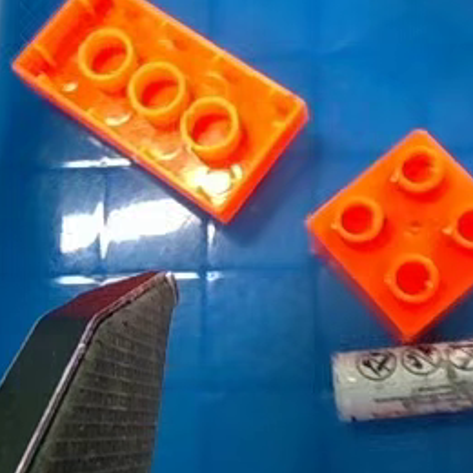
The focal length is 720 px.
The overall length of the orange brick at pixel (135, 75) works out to 0.060 m.
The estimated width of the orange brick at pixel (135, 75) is 0.031 m.
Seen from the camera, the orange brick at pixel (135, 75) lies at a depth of 0.156 m.
